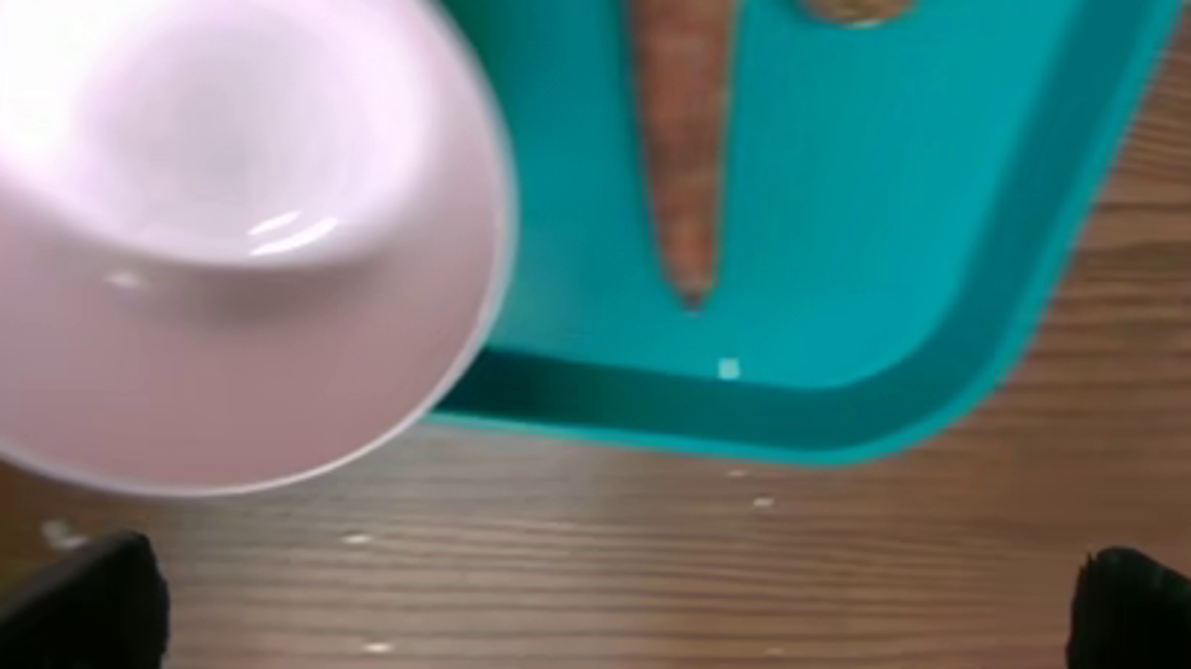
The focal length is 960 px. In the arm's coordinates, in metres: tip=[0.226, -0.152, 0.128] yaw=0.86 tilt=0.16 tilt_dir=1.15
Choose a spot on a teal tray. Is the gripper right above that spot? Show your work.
Teal tray: pixel (928, 127)
Spot straight below the gripper: (529, 161)
Error right in the image ~ 0.095 m
Error up in the image ~ 0.006 m
Image right, in the arm's axes = (cos(yaw), sin(yaw)) = (cos(0.86), sin(0.86)) = (0.652, 0.758)
Image up, in the arm's axes = (-sin(yaw), cos(yaw)) = (-0.758, 0.652)
Move = error right * image right + error up * image up = 0.095 * (0.652, 0.758) + 0.006 * (-0.758, 0.652) = (0.057, 0.076) m
New position = tip + move = (0.226, -0.152) + (0.057, 0.076) = (0.283, -0.076) m
Length of the move = sqrt(0.057**2 + 0.076**2) = 0.095 m
Lined up (within 0.02 m)? 0.095 >= 0.02, so no
